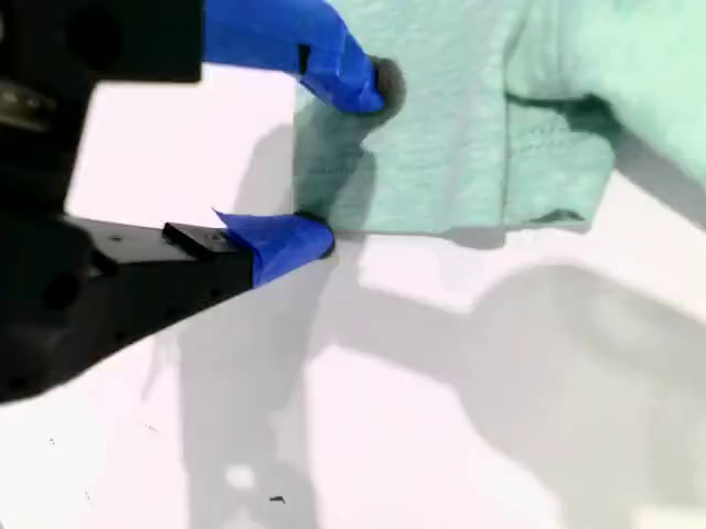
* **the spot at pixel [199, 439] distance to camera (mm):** 152
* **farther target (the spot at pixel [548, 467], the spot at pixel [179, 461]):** spot at pixel [179, 461]
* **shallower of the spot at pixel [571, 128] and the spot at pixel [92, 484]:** spot at pixel [571, 128]
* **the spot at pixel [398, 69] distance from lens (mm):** 107
